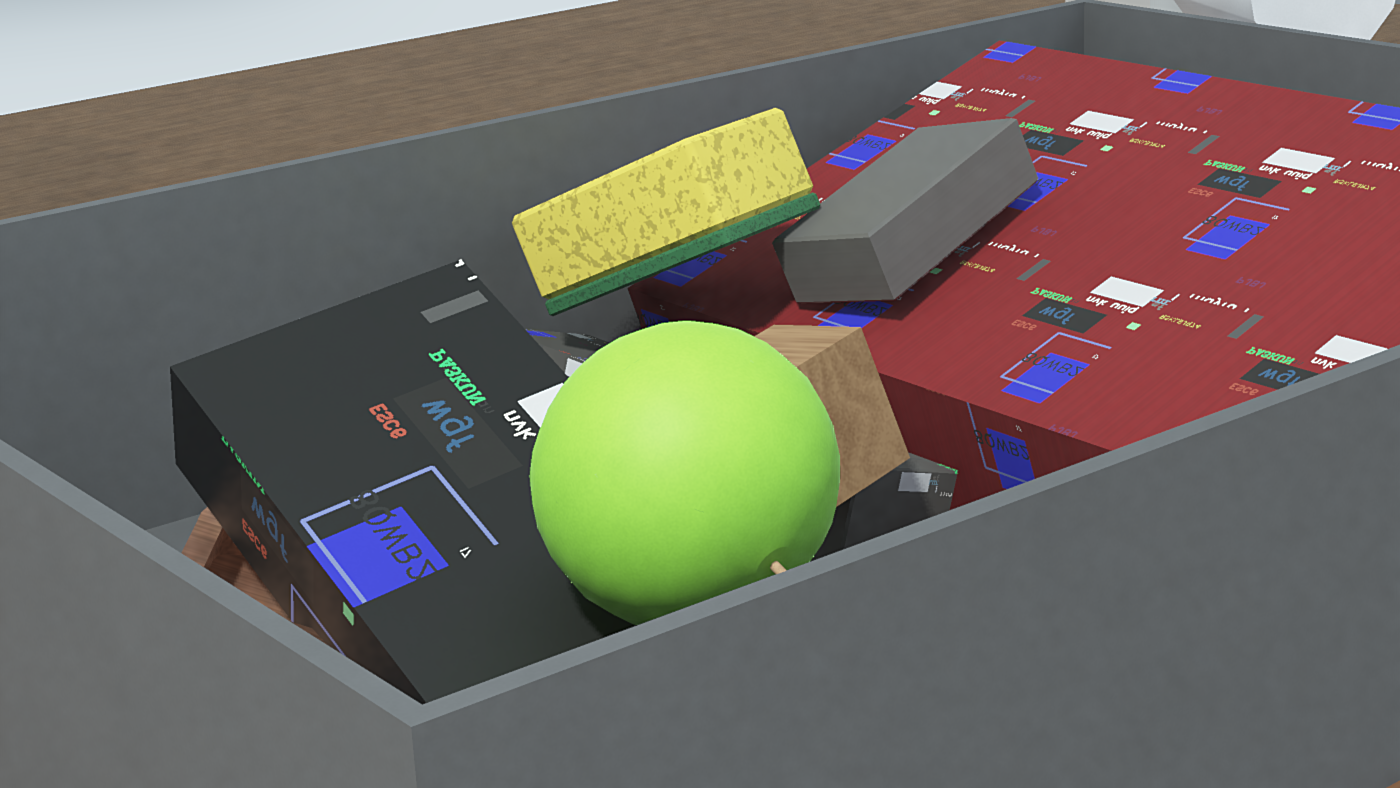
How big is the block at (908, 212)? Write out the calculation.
Physical span ≈ 10.0 cm
Edge pixels: (795, 299), (1019, 127)
Span in the image = √((1019 − 795)² + (299 − 127)²) = 282 px
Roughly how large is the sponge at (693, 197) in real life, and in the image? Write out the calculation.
Physical span ≈ 10.3 cm
Edge pixels: (529, 264), (800, 154)
Span in the image = √((800 − 529)² + (264 − 154)²) = 292 px
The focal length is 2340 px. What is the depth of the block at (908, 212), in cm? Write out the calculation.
Depth = focal length × physical span ÷ span in the image = 2340 × 10.0 ÷ 282 = 83.0 cm
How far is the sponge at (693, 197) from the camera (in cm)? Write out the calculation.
Depth = focal length × physical span ÷ span in the image = 2340 × 10.3 ÷ 292 = 82.5 cm
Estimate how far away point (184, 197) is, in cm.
79.3
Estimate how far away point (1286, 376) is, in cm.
69.6
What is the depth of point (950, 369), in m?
0.755
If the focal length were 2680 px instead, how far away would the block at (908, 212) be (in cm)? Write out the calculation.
Depth = focal length × physical span ÷ span in the image = 2680 × 10.0 ÷ 282 = 95.0 cm
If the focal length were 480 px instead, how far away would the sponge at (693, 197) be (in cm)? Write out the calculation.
Depth = focal length × physical span ÷ span in the image = 480 × 10.3 ÷ 292 = 16.9 cm
